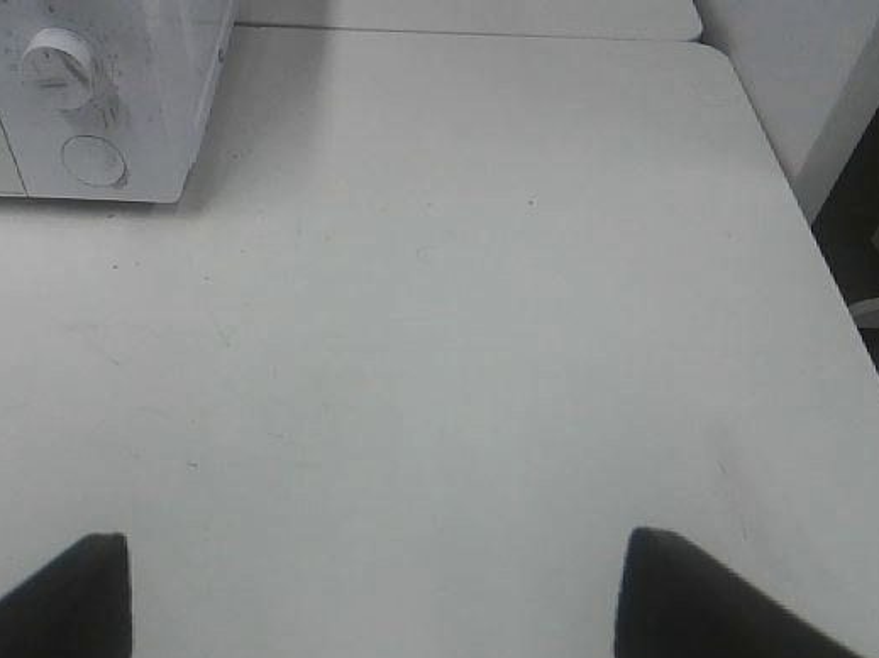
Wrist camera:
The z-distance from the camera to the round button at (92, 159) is 0.50 meters.
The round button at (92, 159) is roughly 0.03 meters across.
